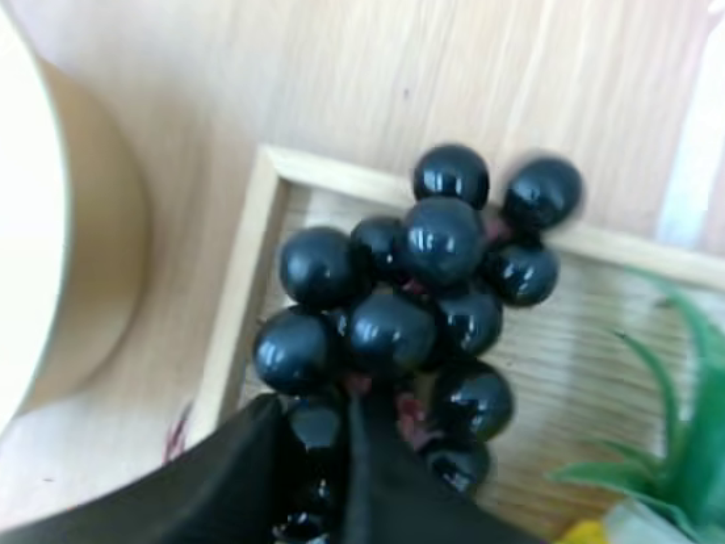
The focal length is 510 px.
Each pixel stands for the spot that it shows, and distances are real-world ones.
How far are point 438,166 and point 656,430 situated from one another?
0.105m

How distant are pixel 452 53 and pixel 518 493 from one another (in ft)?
0.471

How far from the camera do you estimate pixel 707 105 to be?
6.03 inches

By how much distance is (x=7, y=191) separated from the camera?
7.70 inches

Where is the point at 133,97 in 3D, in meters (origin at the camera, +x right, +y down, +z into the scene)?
(-0.084, -0.064, 0.189)

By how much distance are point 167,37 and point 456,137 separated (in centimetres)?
11.1

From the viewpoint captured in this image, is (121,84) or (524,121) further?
(121,84)

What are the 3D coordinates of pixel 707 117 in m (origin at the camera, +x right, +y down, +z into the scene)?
(0.107, -0.048, 0.153)

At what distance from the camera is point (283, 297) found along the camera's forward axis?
16.9cm

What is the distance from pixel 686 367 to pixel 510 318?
0.175 feet

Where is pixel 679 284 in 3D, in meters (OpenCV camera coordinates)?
(0.088, 0.003, 0.137)

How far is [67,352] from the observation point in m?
0.154

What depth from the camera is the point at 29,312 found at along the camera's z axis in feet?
0.382

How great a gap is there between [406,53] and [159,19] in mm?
92

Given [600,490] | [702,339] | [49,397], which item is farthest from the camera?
[49,397]

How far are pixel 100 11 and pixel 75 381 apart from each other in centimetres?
13.6

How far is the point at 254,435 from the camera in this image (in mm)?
93

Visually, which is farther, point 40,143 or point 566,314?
point 566,314

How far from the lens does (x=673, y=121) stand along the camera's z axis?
155mm

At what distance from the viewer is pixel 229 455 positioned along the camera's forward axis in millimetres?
84

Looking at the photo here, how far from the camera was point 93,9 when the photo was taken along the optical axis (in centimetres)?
19.2

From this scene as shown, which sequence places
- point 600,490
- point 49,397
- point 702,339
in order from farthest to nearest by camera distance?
point 49,397, point 600,490, point 702,339

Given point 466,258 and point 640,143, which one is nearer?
point 466,258
